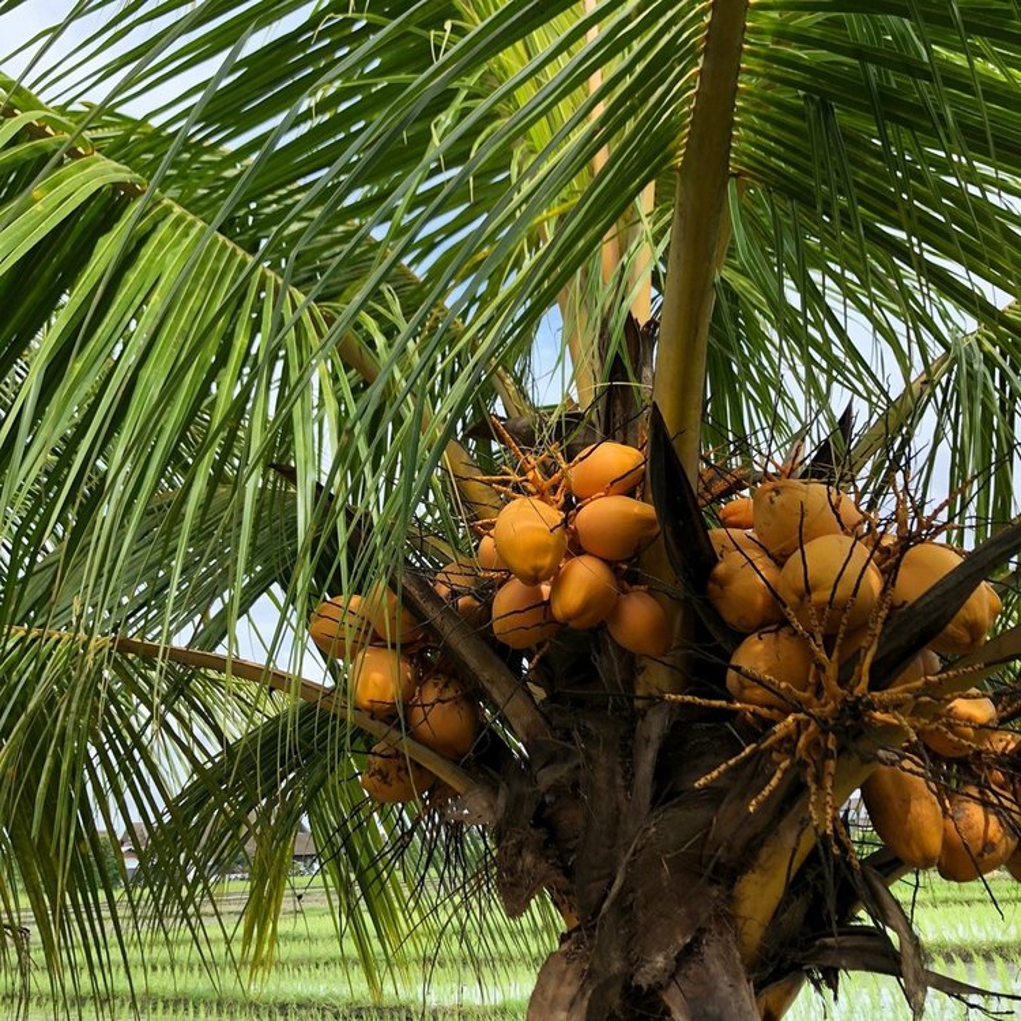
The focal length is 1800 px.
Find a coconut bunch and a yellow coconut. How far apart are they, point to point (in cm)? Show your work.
Coconut bunch: at (824, 591), depth ≈ 308.1 cm
Yellow coconut: at (799, 513), depth ≈ 318.7 cm
Gap across the image ≈ 13.5 cm
Depth gap = 318.7 − 308.1 = 10.6 cm
Straight-line distance = √(gap across the image² + depth gap²) = √(13.5² + 10.6²) = 17.2 cm
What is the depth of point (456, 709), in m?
3.587
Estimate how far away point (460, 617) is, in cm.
361.0
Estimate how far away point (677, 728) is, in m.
3.455
